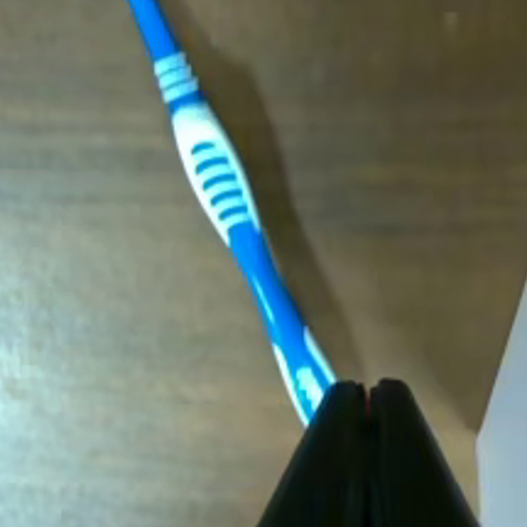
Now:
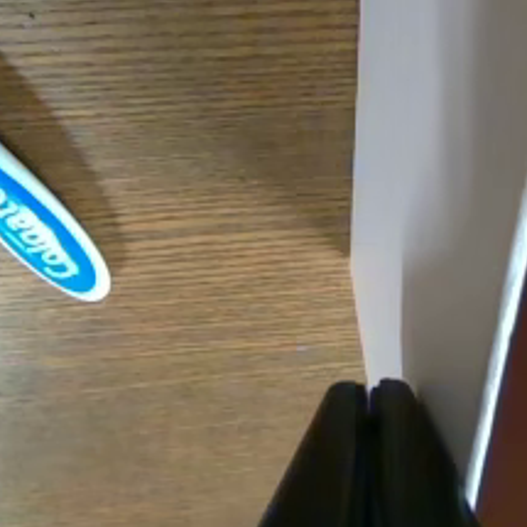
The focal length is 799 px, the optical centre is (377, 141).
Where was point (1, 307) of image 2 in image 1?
[269, 453]
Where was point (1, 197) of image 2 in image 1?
[307, 376]
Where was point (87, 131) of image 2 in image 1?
[365, 340]
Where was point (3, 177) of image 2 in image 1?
[311, 363]
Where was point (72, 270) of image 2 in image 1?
hidden
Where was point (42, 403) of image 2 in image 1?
out of view
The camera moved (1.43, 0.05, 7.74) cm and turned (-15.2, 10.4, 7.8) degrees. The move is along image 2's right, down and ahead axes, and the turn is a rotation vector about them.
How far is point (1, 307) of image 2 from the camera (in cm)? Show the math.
In image 1: (269, 453)
Lens distortion: small
With the camera's turn undone = (269, 453) rotated by (15.2, -10.4, -7.8) degrees = (157, 255)
Disparity in x = 157 - 1 = 156 px
Pixels from centre = 157 - 377 = -220 px
Depth = (focal length * move right - pixels from centre * move ahead) / disparity = (799 * 1.43 - (-220) * 7.74) / 156 = (1142.57 - (-1702.8)) / 156 = 2845.37 / 156 = 18.2 cm
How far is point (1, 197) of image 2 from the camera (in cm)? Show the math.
In image 1: (307, 376)
Lens distortion: small
With the camera's turn undone = (307, 376) rotated by (15.2, -10.4, -7.8) degrees = (181, 178)
Disparity in x = 181 - 1 = 180 px
Pixels from centre = 181 - 377 = -196 px
Depth = (focal length * move right - pixels from centre * move ahead) / disparity = (799 * 1.43 - (-196) * 7.74) / 180 = (1142.57 - (-1517.04)) / 180 = 2659.61 / 180 = 14.8 cm
